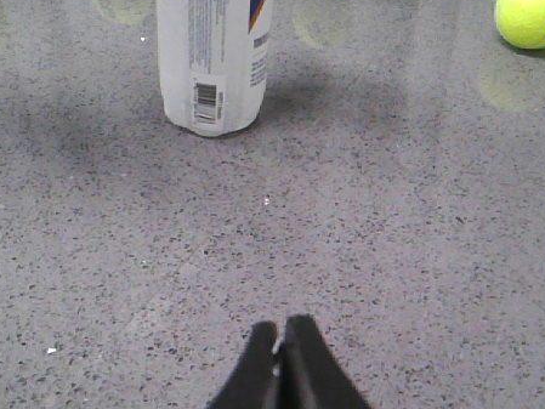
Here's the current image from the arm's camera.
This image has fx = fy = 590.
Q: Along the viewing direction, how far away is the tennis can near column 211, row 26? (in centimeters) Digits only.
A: 31.6
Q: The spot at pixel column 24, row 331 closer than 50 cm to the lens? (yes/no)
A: yes
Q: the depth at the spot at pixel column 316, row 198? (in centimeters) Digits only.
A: 34.8
